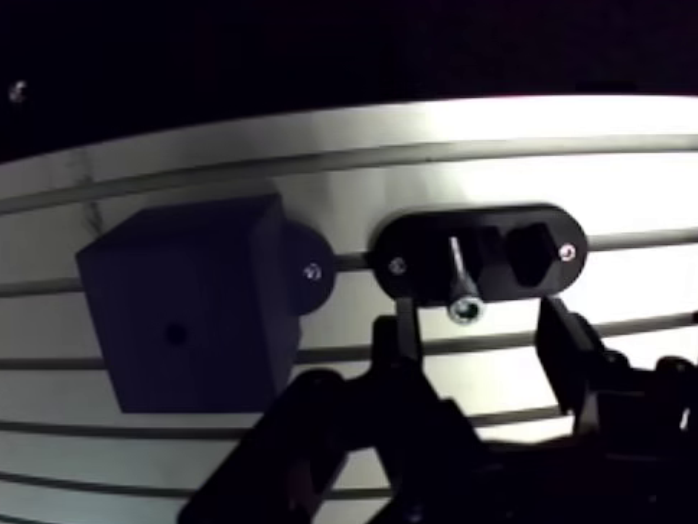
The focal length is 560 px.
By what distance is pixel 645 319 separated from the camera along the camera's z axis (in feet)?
0.903

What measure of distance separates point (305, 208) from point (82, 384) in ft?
0.591

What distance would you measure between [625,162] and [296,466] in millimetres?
220

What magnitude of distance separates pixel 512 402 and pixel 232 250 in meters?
0.181

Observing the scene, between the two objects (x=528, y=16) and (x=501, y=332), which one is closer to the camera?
(x=501, y=332)

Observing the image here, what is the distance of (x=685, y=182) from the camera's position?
0.800 feet

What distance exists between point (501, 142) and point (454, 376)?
12.4 centimetres

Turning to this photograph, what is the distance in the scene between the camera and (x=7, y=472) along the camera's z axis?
0.342m

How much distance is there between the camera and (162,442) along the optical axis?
0.316 m

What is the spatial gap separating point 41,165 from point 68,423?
0.167m

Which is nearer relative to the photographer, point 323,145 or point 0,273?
point 323,145

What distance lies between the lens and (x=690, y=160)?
0.788 feet

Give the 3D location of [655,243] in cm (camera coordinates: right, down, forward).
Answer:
(16.1, -1.0, 26.0)

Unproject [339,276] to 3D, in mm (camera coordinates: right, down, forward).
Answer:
(-5, 7, 272)

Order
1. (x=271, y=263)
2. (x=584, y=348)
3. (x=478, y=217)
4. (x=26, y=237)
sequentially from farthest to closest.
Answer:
(x=26, y=237), (x=478, y=217), (x=271, y=263), (x=584, y=348)

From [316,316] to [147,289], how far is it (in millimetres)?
99

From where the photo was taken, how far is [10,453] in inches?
13.16

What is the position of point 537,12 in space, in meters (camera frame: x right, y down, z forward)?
(0.411, -0.557, 1.089)

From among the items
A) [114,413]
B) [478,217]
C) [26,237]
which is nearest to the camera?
[478,217]

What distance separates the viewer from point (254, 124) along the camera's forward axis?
9.84 inches

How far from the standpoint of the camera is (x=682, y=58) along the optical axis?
1.089m

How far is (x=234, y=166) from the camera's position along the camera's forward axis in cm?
26.2

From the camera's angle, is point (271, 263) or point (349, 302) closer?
point (271, 263)
